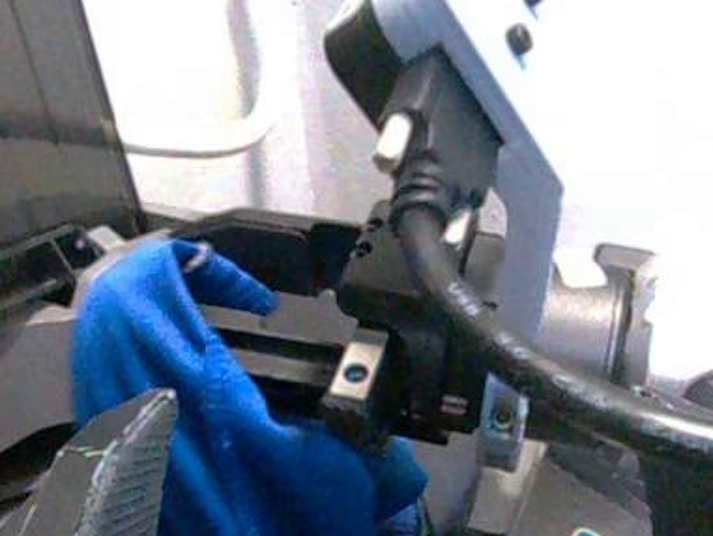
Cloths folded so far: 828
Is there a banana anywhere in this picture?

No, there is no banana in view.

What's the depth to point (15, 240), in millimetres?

The depth is 398 mm.

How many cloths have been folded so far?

828 cloths

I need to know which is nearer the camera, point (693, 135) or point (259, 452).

Looks like point (259, 452).

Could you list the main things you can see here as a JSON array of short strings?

["blue cloth", "black cable", "cable connector", "dark ridged gripper finger", "metal block with a hole"]

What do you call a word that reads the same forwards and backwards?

A word that reads the same both ways is called a palindrome.

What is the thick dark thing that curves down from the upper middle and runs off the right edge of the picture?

It is a thick black cable.

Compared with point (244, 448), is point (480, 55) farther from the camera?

no

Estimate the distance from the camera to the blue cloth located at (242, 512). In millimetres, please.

It's about 199 mm away.

